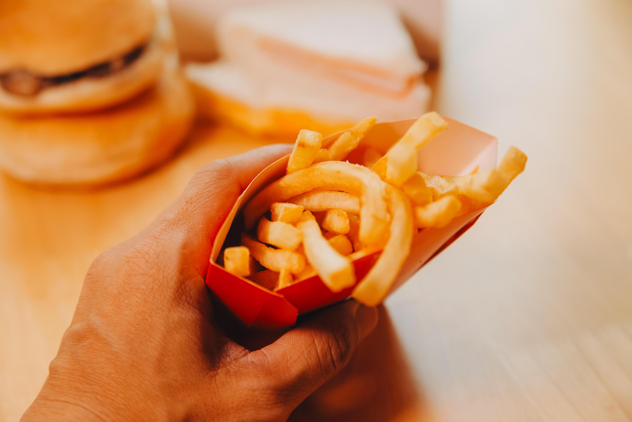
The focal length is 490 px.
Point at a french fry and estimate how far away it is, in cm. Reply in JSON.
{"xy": [329, 179], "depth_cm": 18.6}
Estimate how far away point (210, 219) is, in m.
0.217
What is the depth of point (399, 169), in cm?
16.7
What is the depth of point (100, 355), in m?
0.187
